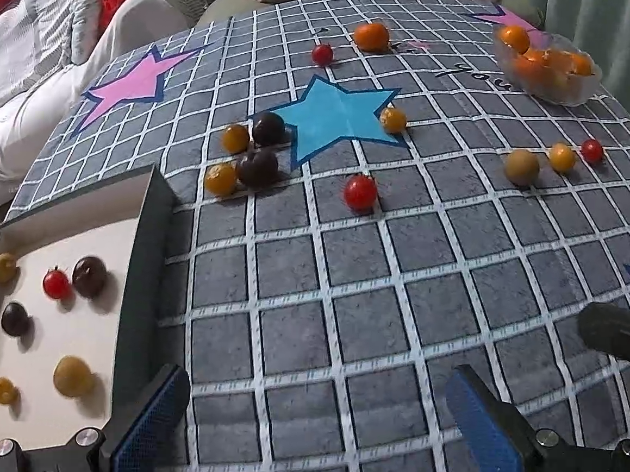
(1) If someone slid the red cherry tomato @ (360, 192) over to the orange tomato @ (372, 36), would it travel up or down in the frame?
a. up b. down
Solution: a.
(2) would the orange tomato @ (372, 36) travel farther from the camera or closer to it on its way to the red cherry tomato @ (360, 192)?
a. closer b. farther
Solution: a.
(3) Please say whether the red cherry tomato @ (360, 192) is too wide for gripper fingers that open to 3 centimetres.
a. Yes b. No
Solution: b.
